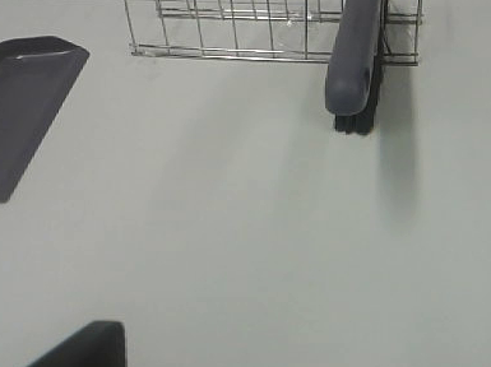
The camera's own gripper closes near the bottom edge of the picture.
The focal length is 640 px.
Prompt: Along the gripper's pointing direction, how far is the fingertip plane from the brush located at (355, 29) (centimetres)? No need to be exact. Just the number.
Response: 37

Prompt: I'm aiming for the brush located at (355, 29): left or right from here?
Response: right

